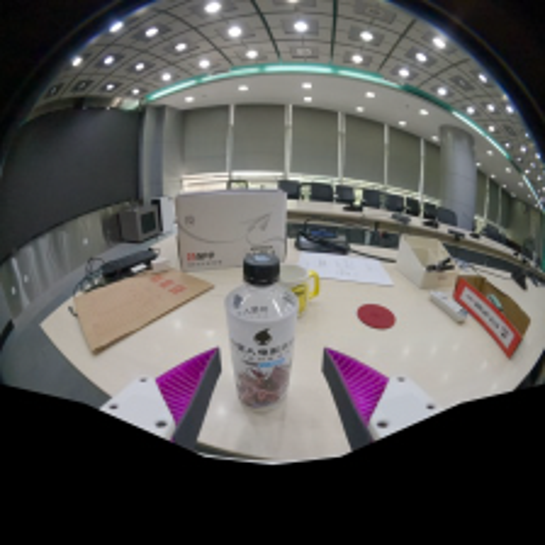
> Which one is closer up, point <256, 317> or point <295, 127>?
point <256, 317>
> What's the distance between point <388, 108> and point <276, 392>? Round it. Don't use digits.
five hundred fourteen centimetres
> Of point <448, 271> and point <395, 315>, which sits deeper in the scene?
point <448, 271>
> Of point <388, 108> and point <234, 156>, is the latter farther from the camera?
yep
> distance camera point <276, 392>
Round it. Don't use digits.
twenty centimetres
